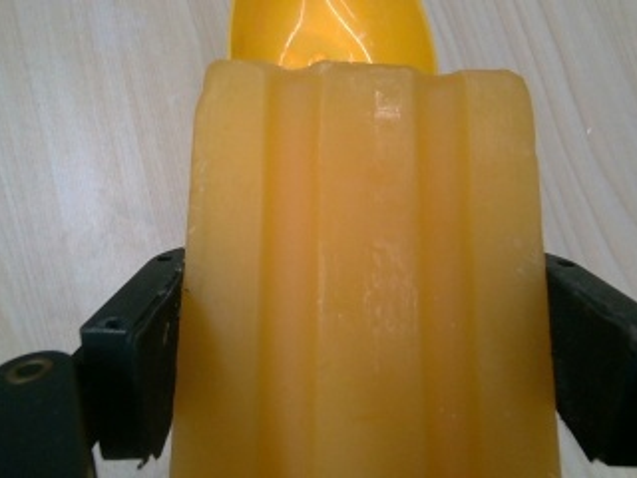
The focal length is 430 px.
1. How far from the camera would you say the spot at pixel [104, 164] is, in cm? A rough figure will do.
20 cm
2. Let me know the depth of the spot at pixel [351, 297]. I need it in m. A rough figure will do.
0.08 m
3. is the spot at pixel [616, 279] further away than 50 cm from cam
no
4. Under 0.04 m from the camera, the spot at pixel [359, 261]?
no
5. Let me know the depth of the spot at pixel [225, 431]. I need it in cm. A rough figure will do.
7 cm
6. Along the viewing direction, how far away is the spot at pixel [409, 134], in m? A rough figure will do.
0.08 m
